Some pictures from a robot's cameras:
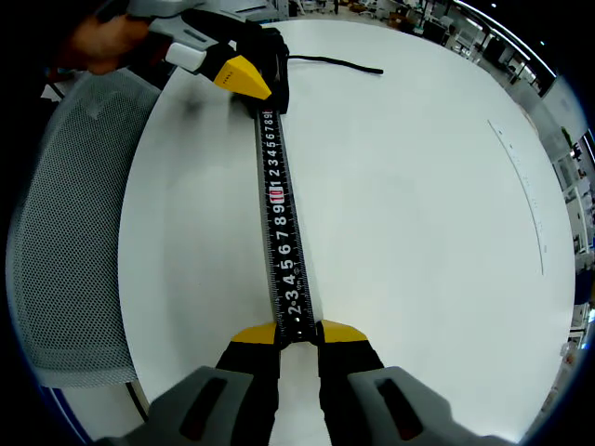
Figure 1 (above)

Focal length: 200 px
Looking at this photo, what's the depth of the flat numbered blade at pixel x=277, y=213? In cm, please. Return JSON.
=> {"result_cm": 13.2}
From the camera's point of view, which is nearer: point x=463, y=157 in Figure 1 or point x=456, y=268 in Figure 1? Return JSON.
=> {"result": "point x=456, y=268 in Figure 1"}
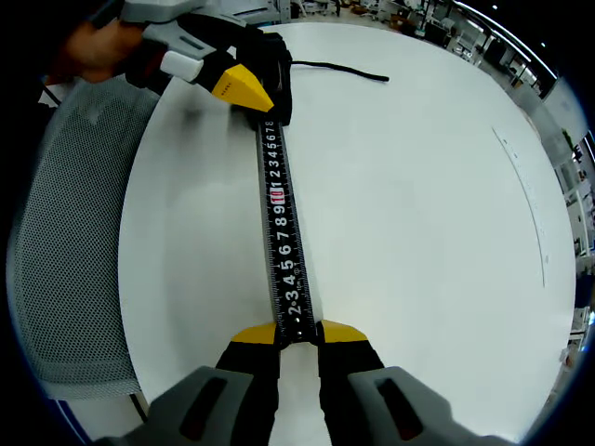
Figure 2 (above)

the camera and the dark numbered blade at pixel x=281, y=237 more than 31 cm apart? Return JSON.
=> {"result": false}
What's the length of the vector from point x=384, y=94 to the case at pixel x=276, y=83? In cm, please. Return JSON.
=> {"result_cm": 15.0}
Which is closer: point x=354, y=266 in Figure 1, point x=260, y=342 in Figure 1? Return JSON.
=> {"result": "point x=260, y=342 in Figure 1"}
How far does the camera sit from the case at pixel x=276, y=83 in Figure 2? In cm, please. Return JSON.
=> {"result_cm": 12.9}
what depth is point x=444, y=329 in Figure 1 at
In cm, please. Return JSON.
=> {"result_cm": 11.9}
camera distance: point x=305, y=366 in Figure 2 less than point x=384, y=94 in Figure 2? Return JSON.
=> {"result": true}
